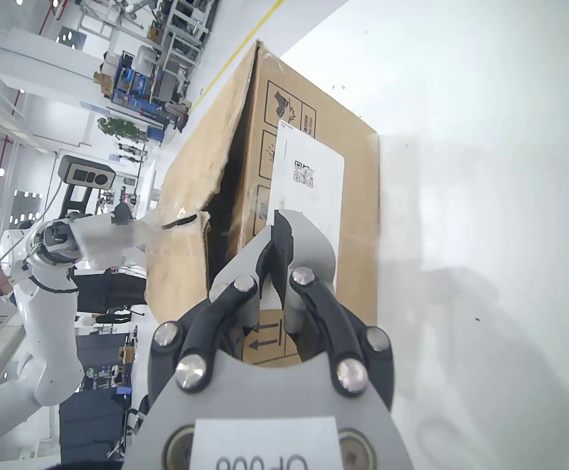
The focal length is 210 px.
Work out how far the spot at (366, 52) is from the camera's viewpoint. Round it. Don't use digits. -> Twenty-six centimetres.
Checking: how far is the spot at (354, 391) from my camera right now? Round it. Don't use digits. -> Five centimetres.
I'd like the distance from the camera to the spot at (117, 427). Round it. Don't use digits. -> Three hundred seventy-seven centimetres.
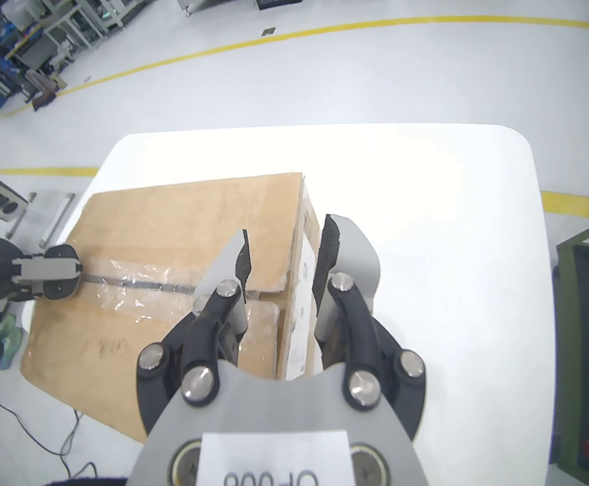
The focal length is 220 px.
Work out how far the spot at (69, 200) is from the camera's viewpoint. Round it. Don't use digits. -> One hundred sixty-nine centimetres.
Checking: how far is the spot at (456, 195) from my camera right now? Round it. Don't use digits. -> Thirty-two centimetres.
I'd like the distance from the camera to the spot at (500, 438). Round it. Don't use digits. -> Twenty-one centimetres.
